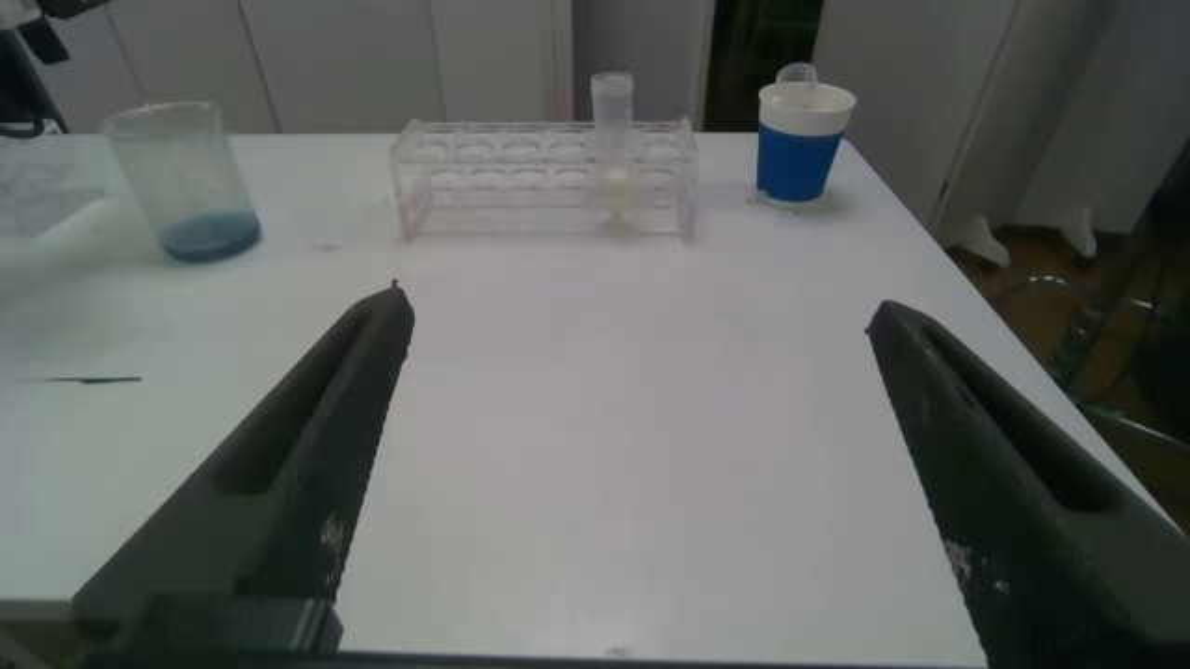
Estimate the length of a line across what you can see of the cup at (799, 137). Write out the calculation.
Actual size ≈ 6.6 cm
Edges: (760, 123), (835, 150)
Size in the image = √((835 − 760)² + (150 − 123)²) = 80 px
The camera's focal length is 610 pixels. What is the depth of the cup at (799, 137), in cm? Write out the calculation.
Distance from the camera = focal length × actual size / size in the image = 610 × 6.6 / 80 = 50.3 cm
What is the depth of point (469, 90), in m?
1.289
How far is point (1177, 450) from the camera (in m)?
1.093
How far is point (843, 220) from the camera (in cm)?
51.7
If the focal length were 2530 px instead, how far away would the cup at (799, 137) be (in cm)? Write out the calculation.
Distance from the camera = focal length × actual size / size in the image = 2530 × 6.6 / 80 = 208.7 cm
